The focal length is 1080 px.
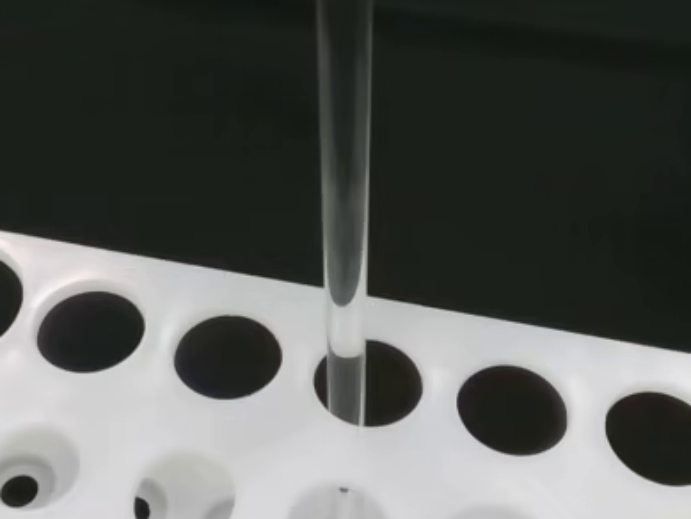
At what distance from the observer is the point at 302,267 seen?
1.126 ft

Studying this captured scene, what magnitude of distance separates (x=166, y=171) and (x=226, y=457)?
0.183 meters

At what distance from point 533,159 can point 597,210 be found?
0.030m

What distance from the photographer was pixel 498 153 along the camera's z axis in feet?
1.247

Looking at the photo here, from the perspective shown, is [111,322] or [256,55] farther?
[256,55]

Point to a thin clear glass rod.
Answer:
(343, 119)

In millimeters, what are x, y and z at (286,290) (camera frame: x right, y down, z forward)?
(-12, 7, 226)

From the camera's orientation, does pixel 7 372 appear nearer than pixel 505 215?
Yes

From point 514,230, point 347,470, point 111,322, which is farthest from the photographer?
point 514,230

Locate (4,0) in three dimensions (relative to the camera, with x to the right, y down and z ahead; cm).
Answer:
(-13.1, -10.0, 41.8)

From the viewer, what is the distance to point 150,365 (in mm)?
212

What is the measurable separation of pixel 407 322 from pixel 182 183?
16.1 cm

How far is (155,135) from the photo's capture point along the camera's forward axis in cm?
37.7

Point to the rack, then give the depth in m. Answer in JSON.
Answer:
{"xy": [183, 455], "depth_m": 0.201}

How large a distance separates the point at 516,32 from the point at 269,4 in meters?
0.096

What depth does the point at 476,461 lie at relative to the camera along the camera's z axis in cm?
20.3

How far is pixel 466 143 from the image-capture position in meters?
0.383

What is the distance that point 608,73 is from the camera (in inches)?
16.14

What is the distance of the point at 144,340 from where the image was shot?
21.6cm
